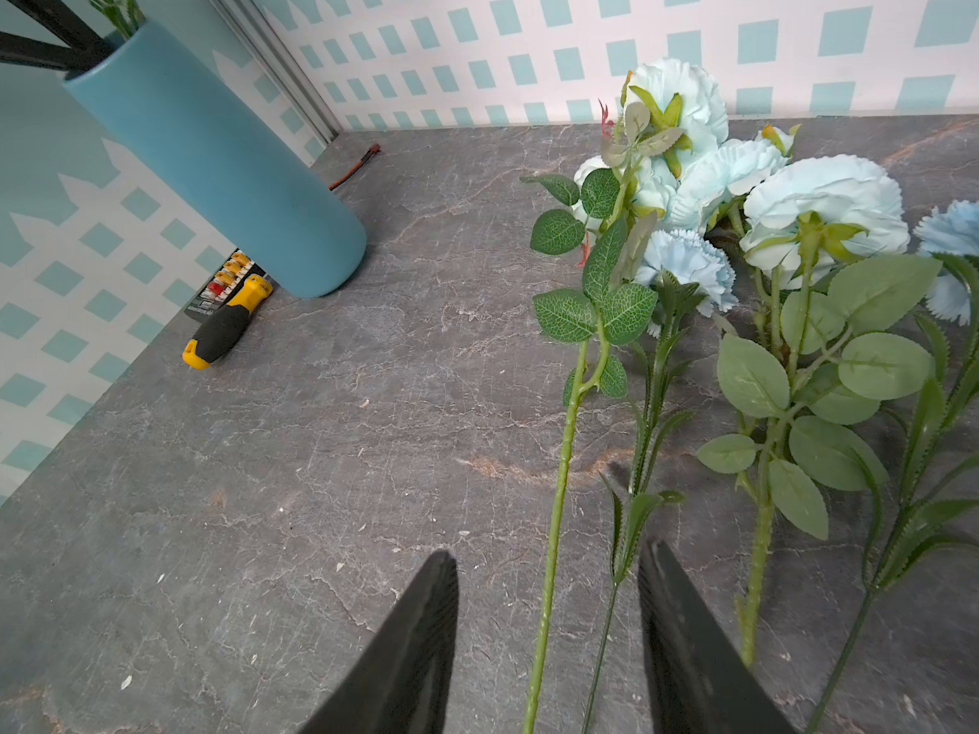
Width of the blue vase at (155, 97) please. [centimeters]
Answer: It measures about 9 centimeters.
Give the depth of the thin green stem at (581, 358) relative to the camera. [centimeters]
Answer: It's about 25 centimeters away.
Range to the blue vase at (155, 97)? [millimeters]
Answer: The depth is 300 millimeters.
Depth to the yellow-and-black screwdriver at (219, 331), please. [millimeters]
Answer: It's 438 millimeters away.
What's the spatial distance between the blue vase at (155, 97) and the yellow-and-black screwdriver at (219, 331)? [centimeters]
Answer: It comes to 21 centimeters.
